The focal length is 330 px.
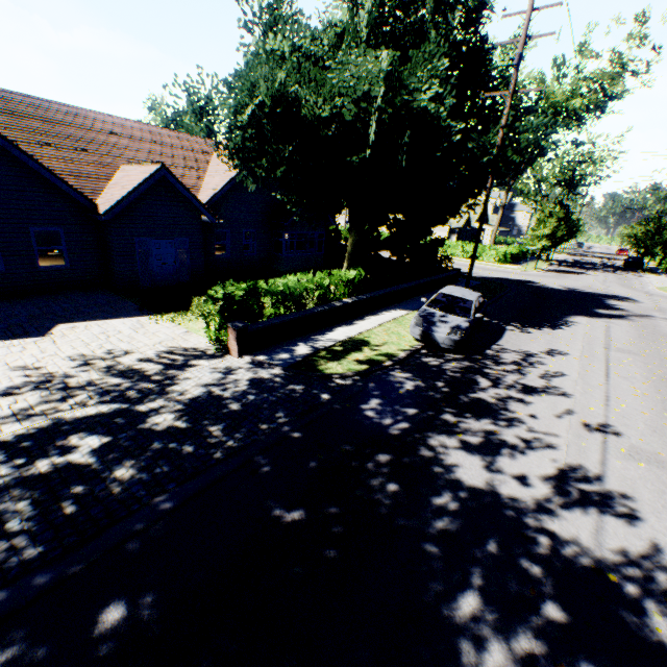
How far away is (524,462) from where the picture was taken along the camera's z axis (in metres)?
6.34

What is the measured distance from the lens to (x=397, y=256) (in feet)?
75.9

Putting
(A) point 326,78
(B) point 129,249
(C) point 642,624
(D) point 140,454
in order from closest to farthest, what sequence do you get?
(C) point 642,624 < (D) point 140,454 < (A) point 326,78 < (B) point 129,249

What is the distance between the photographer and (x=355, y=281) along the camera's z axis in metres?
14.0

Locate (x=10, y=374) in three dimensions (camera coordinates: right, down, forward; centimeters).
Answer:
(-744, 95, 770)

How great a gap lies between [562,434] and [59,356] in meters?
12.3

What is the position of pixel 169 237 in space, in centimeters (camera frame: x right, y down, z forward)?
(-780, -458, 1584)

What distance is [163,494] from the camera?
4.95m

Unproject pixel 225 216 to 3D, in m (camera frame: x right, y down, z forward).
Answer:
(-6.20, -6.73, 19.16)

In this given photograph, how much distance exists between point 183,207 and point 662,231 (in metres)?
51.6

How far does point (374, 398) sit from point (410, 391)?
1083 mm

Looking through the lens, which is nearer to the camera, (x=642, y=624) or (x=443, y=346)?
(x=642, y=624)

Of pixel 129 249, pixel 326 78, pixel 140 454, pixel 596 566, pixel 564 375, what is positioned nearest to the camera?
pixel 596 566

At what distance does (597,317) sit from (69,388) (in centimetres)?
2247

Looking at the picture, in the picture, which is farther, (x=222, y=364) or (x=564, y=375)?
(x=564, y=375)

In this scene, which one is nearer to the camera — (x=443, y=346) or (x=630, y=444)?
(x=630, y=444)

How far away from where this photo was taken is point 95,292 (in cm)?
1427

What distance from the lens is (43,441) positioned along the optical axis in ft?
18.9

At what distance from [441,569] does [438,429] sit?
308 centimetres

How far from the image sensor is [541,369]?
34.7ft

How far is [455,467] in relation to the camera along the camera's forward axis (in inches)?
238

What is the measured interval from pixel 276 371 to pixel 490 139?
14.1 m

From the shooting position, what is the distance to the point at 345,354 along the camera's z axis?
1011 cm
